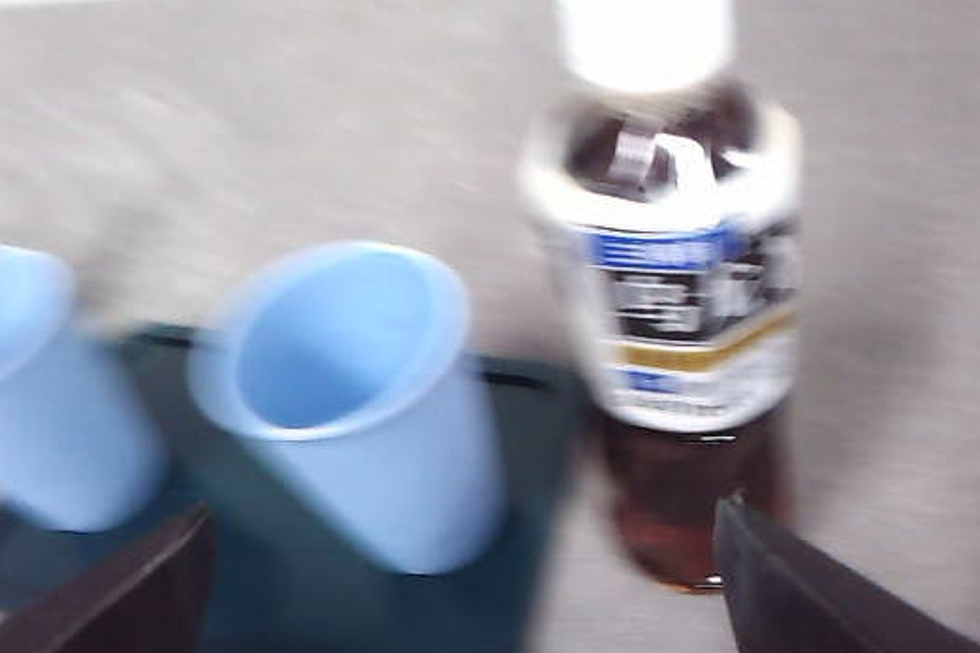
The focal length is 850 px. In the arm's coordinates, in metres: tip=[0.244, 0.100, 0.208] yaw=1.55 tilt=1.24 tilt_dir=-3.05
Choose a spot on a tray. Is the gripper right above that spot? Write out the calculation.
Tray: pixel (401, 650)
Going straight down, the gripper lands: below the picture
Offset right in the picture: about -0.077 m
Offset up in the picture: about 0.080 m
Picture right, in the arm's axes = (cos(yaw), sin(yaw)) = (cos(1.55), sin(1.55)) = (0.021, 1.000)
Picture up, in the arm's axes = (-sin(yaw), cos(yaw)) = (-1.000, 0.021)
Move = offset right * picture right + offset up * picture up = -0.077 * (0.021, 1.000) + 0.080 * (-1.000, 0.021) = (-0.082, -0.075) m
Target = tip + move = (0.244, 0.100) + (-0.082, -0.075) = (0.162, 0.025) m
Length of the move = sqrt((-0.082)^2 + (-0.075)^2) = 0.111 m
Lined up (within 0.02 m)? 0.111 >= 0.02, so no
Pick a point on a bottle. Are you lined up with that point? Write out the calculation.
Bottle: pixel (661, 179)
Going straight down, the gripper lands: below the picture
Offset right in the picture: about 0.041 m
Offset up in the picture: about 0.084 m
Picture right, in the arm's axes = (cos(yaw), sin(yaw)) = (cos(1.55), sin(1.55)) = (0.021, 1.000)
Picture up, in the arm's axes = (-sin(yaw), cos(yaw)) = (-1.000, 0.021)
Move = offset right * picture right + offset up * picture up = 0.041 * (0.021, 1.000) + 0.084 * (-1.000, 0.021) = (-0.083, 0.043) m
Target = tip + move = (0.244, 0.100) + (-0.083, 0.043) = (0.161, 0.143) m
Length of the move = sqrt((-0.083)^2 + 0.043^2) = 0.093 m
Lined up (within 0.02 m)? 0.093 >= 0.02, so no
